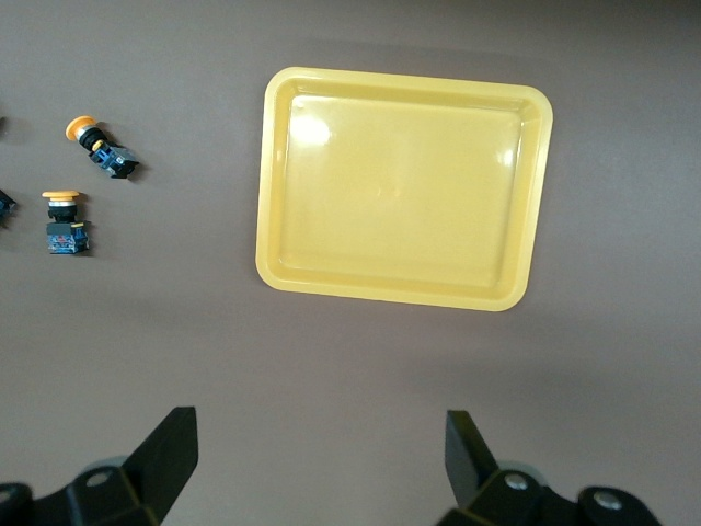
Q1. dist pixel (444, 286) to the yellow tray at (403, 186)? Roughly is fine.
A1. Roughly 137 mm.

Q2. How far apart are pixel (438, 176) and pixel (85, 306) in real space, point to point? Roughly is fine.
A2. Roughly 506 mm.

